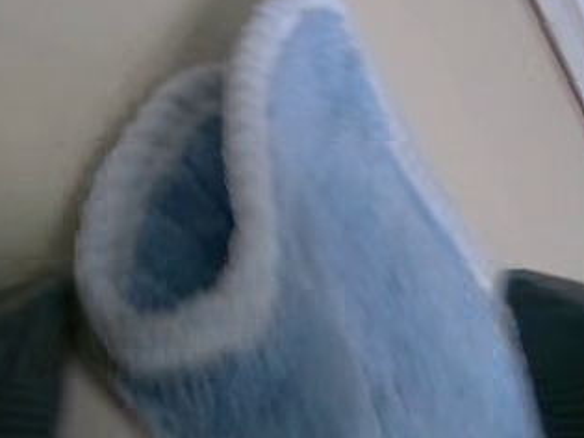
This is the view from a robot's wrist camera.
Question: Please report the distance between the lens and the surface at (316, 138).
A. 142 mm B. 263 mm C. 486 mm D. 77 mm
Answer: A

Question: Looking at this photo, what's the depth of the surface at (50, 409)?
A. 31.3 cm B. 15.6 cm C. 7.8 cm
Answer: C

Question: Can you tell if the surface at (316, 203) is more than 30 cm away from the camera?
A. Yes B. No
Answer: B

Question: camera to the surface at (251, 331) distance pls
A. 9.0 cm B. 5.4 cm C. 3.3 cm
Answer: A

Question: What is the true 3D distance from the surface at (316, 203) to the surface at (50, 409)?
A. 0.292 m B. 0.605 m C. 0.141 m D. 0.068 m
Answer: D

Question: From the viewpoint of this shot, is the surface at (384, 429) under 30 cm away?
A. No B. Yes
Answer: B

